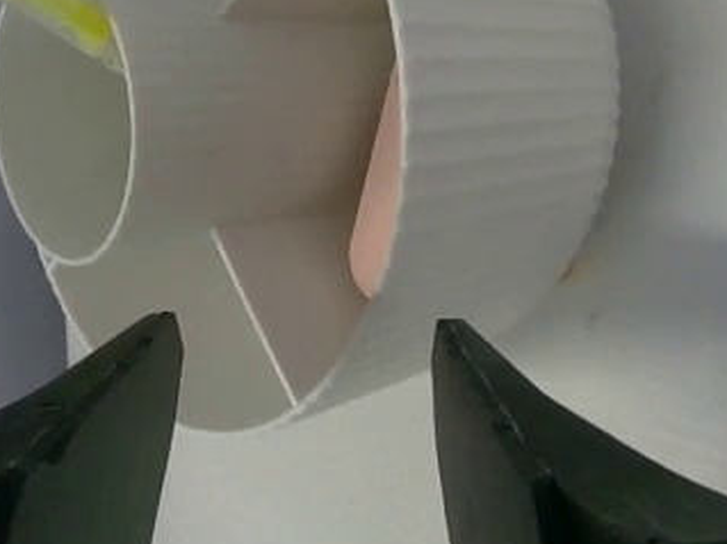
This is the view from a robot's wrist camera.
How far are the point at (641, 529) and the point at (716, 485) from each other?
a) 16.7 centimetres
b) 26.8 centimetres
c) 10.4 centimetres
a)
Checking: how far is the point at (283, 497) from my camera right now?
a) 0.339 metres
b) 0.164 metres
a)
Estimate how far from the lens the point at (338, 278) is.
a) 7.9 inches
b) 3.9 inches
a)
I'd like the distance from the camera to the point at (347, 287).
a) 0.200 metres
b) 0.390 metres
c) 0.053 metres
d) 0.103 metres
a)
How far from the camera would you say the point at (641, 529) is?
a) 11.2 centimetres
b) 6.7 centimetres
b)
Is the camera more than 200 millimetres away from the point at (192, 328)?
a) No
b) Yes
b)
